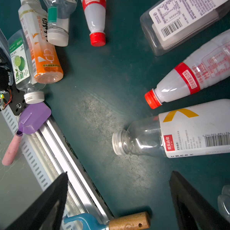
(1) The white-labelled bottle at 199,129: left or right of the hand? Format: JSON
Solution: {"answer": "right"}
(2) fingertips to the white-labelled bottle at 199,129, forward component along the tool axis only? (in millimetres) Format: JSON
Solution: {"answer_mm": 69}
